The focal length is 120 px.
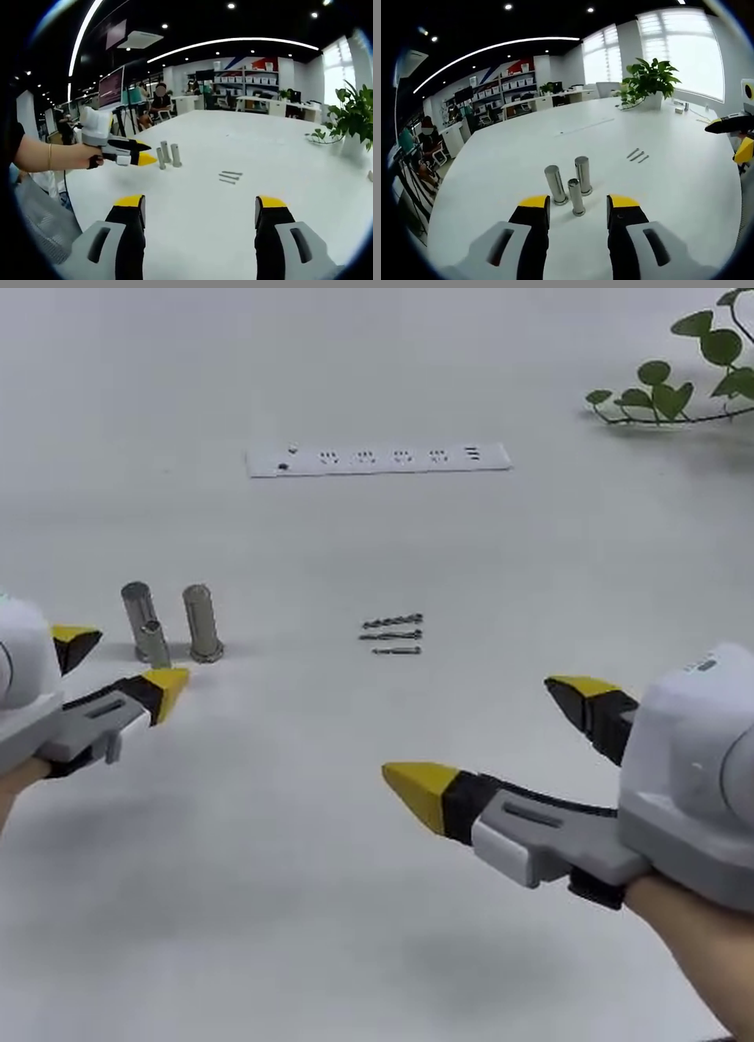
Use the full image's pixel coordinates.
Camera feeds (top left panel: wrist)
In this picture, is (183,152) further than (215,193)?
Yes

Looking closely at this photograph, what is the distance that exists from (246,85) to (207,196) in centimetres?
541.2

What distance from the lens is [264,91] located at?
4205 millimetres

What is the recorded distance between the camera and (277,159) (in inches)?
12.85

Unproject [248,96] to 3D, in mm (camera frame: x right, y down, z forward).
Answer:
(1661, -1391, 3363)

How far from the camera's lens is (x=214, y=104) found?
4.341m

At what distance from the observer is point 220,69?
4.798 m

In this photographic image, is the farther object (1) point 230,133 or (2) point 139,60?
(2) point 139,60

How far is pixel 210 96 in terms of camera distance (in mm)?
4106

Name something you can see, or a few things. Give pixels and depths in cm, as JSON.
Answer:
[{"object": "metal pins", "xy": [165, 154], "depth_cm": 35.8}, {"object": "cotter pins", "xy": [228, 175], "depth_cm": 28.8}]

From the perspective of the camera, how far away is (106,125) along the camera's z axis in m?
0.193

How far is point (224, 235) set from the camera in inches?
5.89

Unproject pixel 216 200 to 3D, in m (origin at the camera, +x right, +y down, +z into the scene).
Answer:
(0.043, 0.115, 0.221)

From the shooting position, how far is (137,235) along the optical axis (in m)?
0.082

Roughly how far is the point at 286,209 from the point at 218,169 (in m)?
0.230

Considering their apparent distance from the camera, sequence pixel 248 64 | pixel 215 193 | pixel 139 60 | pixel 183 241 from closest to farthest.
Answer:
1. pixel 183 241
2. pixel 215 193
3. pixel 139 60
4. pixel 248 64

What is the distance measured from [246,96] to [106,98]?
11.780ft

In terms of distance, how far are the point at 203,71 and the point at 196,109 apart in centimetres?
133.9
